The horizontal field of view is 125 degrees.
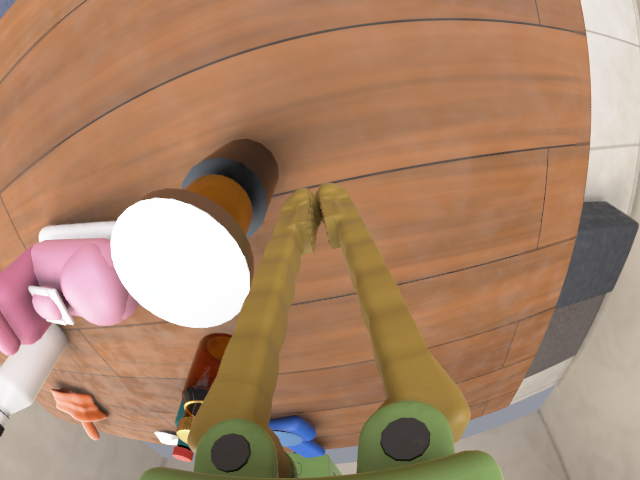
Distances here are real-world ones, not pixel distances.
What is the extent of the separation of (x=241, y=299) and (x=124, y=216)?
69mm

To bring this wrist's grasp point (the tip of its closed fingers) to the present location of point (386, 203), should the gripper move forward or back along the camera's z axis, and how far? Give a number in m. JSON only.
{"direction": "forward", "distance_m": 0.115}

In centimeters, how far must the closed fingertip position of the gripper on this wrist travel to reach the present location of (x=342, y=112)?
11.9

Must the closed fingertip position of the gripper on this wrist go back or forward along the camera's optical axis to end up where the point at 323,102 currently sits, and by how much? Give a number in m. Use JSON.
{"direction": "forward", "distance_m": 0.066}

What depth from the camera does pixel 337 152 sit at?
0.261 meters

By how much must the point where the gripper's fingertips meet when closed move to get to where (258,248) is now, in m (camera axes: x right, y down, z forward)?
(-0.065, 0.029, 0.138)

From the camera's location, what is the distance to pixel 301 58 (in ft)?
0.715

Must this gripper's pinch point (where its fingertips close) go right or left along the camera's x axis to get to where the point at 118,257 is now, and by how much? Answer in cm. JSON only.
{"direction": "left", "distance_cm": 10.1}

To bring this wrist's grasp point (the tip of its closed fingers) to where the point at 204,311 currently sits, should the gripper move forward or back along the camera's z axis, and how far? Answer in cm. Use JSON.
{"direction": "back", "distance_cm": 3.2}

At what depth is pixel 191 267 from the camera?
0.415 feet

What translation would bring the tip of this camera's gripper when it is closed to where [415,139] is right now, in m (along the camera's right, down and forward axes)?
(0.091, -0.075, 0.082)

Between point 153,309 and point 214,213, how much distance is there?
0.237ft

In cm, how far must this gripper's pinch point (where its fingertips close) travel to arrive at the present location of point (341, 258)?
15.3

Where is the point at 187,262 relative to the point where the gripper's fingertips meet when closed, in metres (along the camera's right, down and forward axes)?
(-0.060, 0.030, -0.047)

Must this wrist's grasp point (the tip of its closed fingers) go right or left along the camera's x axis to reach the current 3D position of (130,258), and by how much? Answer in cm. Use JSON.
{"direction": "left", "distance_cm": 9.3}

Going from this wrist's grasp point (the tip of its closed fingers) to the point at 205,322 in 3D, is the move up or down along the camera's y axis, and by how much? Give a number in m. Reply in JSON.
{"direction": "down", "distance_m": 0.064}

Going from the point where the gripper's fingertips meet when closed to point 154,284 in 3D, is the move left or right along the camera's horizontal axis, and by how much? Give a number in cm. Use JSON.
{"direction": "left", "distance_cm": 8.3}

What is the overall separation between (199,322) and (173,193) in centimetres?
7.1

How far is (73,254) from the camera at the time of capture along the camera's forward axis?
0.712ft

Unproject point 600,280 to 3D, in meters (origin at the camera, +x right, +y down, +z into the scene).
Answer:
(1.450, 0.209, 1.004)
